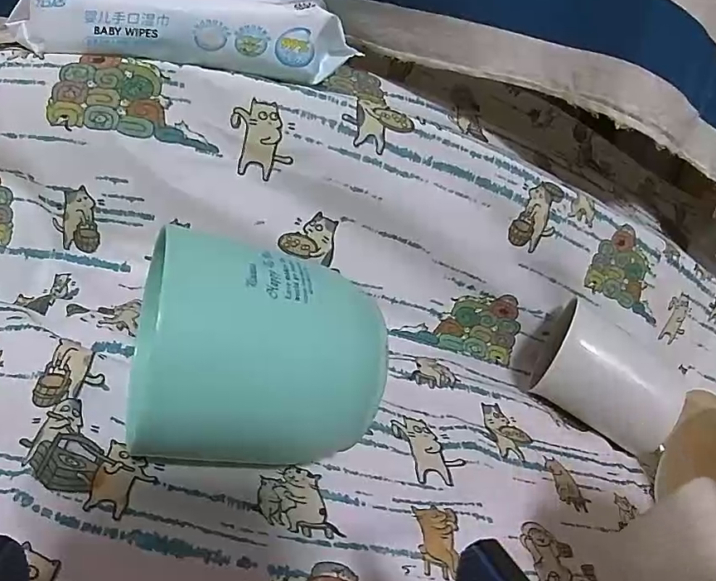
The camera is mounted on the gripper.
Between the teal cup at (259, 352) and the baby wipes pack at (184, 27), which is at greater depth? Comparing how far the teal cup at (259, 352) and the baby wipes pack at (184, 27) are from the camera, the farther is the baby wipes pack.
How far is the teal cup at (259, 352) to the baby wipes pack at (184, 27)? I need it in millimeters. The distance separating the teal cup at (259, 352) and the baby wipes pack at (184, 27) is roughly 218 millimeters.
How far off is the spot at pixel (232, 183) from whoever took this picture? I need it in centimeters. The distance between the lens and the spot at pixel (232, 183) is 31.3 centimeters.
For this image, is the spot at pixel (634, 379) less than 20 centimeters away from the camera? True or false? false
